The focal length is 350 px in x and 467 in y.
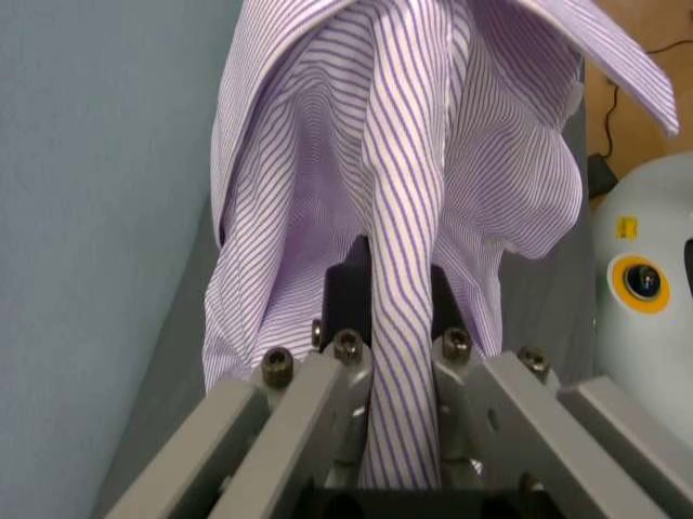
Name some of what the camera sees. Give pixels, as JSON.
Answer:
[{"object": "shirt", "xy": [403, 217]}]

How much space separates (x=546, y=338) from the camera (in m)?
0.405
